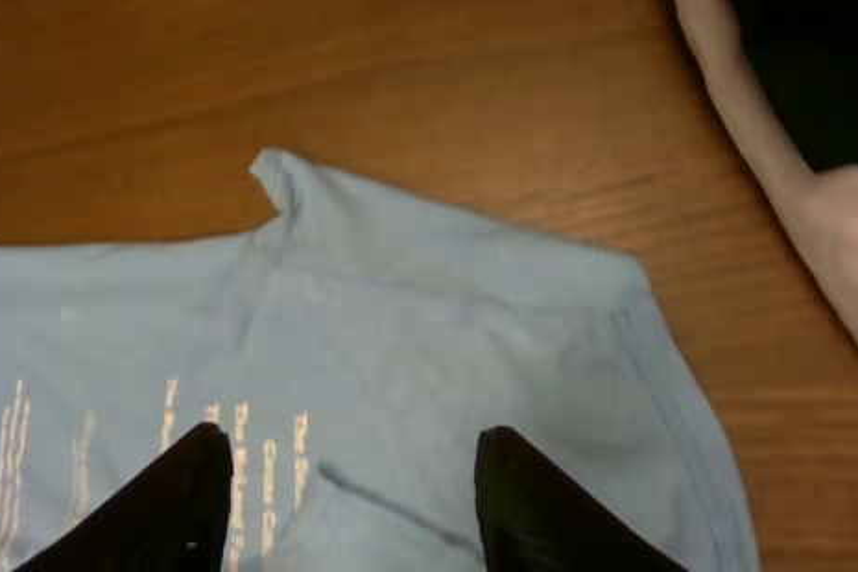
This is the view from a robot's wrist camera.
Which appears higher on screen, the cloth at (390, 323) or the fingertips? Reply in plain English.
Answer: The cloth at (390, 323) is higher in the shot.
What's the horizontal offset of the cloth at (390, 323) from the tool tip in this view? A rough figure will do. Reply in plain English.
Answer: The lateral offset of the cloth at (390, 323) from the gripper fingertips is 2 centimeters to the right.
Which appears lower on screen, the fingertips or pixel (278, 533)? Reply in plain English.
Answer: In the photo, pixel (278, 533) appears lower than the fingertips.
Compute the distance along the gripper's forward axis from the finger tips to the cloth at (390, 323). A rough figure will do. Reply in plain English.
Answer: The axial distance from the jaws to the cloth at (390, 323) is 23 centimeters.
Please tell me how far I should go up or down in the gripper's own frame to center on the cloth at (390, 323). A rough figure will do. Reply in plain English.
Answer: For the arm to point straight at the cloth at (390, 323), its up/down shift in gripper coordinates is 12 centimeters down.
